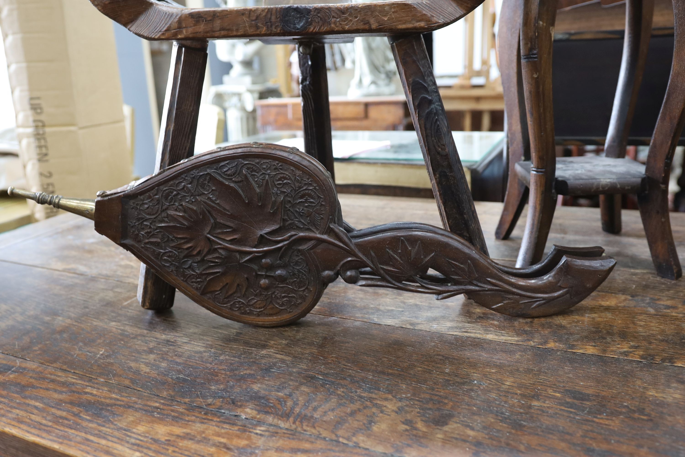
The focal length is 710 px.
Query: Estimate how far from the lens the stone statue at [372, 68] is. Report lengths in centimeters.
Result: Looks like 285.1 centimeters.
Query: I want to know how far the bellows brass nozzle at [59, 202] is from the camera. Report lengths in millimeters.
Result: Its depth is about 801 millimeters.
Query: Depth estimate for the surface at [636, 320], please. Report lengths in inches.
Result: Roughly 32.7 inches.
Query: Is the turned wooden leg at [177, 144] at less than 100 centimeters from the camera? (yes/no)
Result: Yes
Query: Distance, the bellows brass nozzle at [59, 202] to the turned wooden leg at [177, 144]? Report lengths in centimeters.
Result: About 14.6 centimeters apart.
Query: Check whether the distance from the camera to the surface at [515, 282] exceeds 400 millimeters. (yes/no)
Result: Yes
